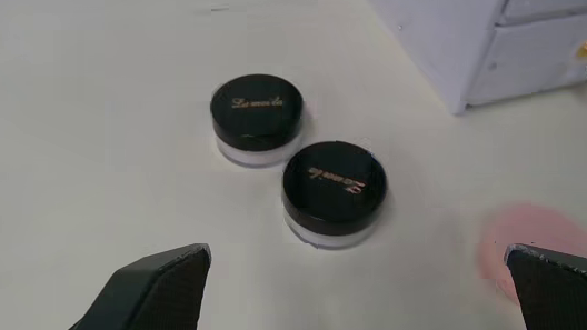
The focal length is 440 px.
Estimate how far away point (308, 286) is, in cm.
22.5
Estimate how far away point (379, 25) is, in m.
0.343
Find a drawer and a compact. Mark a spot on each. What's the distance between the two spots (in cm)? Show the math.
Drawer: at (531, 58), depth ≈ 26.8 cm
Compact: at (334, 180), depth ≈ 22.5 cm
Difference in the image plane ≈ 14.7 cm
Depth difference = 26.8 - 22.5 = 4.3 cm
Straight-line distance = √(difference in the image plane² + depth difference²) = √(14.7² + 4.3²) = 15.3 cm
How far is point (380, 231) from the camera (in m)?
0.248
